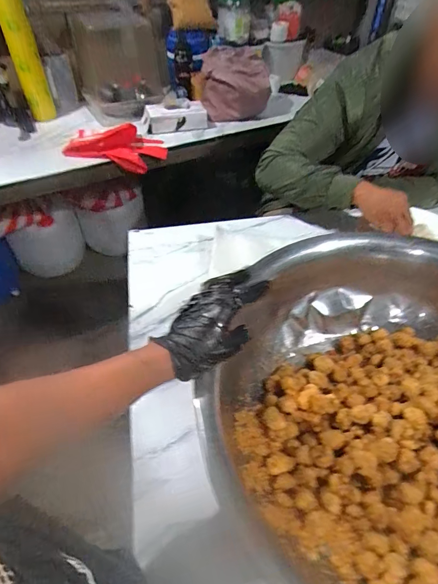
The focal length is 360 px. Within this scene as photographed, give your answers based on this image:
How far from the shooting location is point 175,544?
1.474 feet

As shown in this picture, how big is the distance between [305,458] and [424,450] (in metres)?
0.16

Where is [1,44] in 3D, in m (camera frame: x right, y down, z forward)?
(-0.735, -0.837, 1.218)

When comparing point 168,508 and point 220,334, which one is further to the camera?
point 168,508

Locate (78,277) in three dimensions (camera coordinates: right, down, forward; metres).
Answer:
(-0.770, -0.081, 1.978)

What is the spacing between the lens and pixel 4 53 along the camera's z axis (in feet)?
4.13

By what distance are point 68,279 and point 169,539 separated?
1.74 metres

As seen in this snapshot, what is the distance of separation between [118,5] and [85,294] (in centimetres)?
137.1

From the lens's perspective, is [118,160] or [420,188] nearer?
[420,188]

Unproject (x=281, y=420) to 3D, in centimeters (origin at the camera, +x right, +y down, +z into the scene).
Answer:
(9.0, 18.5, 51.7)

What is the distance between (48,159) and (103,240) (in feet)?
2.06

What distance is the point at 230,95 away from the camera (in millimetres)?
1388

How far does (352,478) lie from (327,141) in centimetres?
73.3

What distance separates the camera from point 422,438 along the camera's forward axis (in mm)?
518

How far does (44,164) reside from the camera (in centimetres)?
123.6

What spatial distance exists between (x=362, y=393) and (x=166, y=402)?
0.31 meters

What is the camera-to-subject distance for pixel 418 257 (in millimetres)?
602

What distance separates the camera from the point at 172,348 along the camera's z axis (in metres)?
0.41

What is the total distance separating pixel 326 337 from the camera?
65.7cm

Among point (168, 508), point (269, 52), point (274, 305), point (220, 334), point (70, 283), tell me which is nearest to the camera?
point (220, 334)

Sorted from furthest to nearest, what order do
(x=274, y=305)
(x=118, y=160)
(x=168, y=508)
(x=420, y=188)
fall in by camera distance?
1. (x=118, y=160)
2. (x=420, y=188)
3. (x=274, y=305)
4. (x=168, y=508)

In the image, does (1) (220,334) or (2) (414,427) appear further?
(2) (414,427)

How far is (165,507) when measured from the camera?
0.48 m
